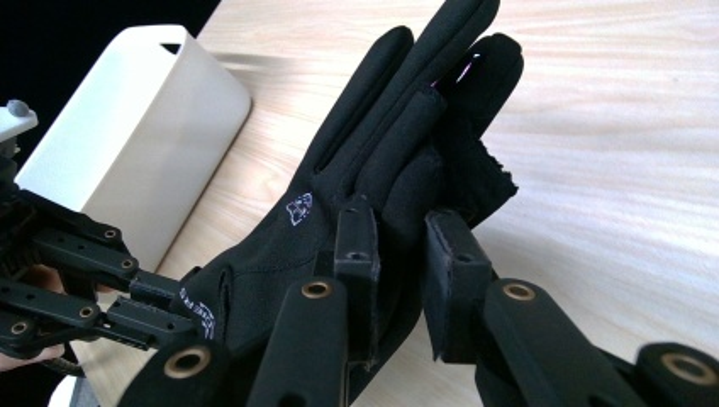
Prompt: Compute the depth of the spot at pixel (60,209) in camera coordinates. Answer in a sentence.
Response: The estimated depth of the spot at pixel (60,209) from the camera is 197mm.

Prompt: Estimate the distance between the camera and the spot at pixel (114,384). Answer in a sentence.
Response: The distance between the camera and the spot at pixel (114,384) comes out to 335mm.

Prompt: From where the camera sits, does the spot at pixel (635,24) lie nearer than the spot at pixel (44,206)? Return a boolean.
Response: false

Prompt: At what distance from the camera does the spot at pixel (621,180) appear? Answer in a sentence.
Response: From the look of it, the spot at pixel (621,180) is 193mm from the camera.

